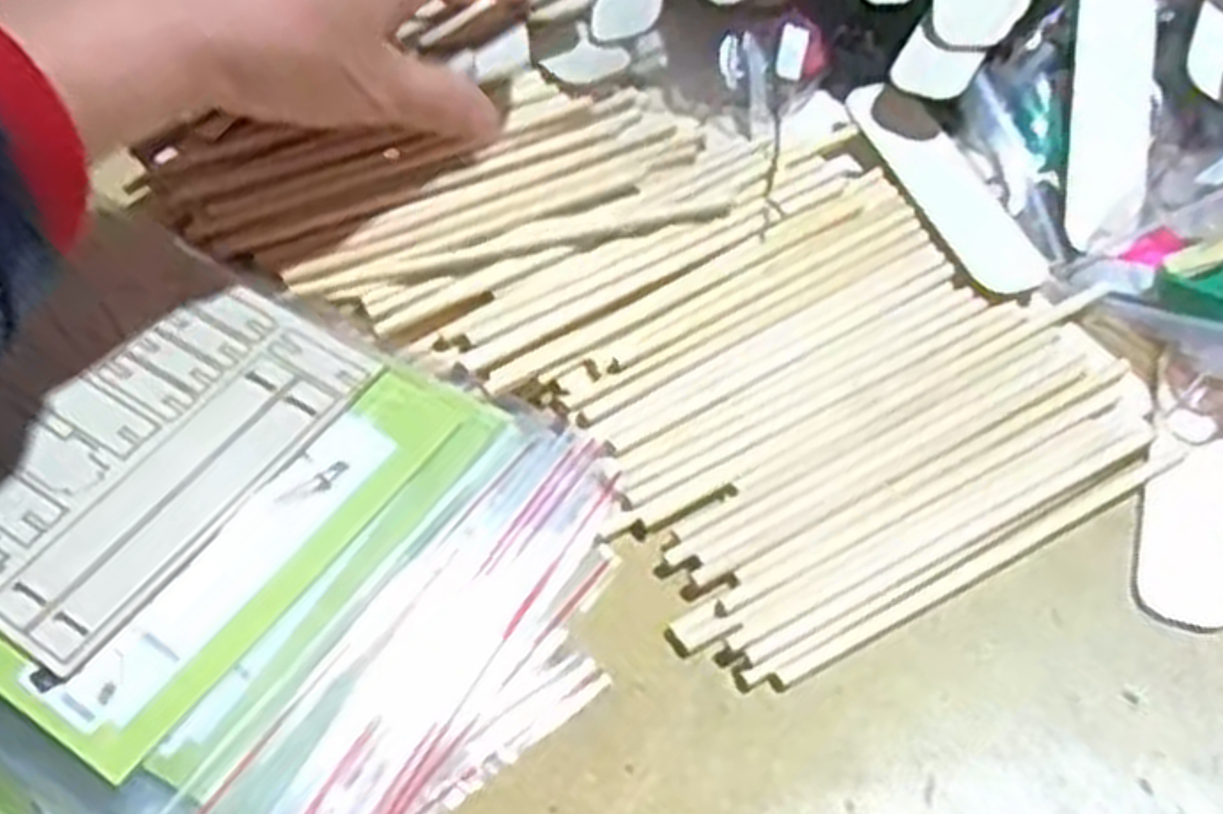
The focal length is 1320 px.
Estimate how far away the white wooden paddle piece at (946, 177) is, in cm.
46.6
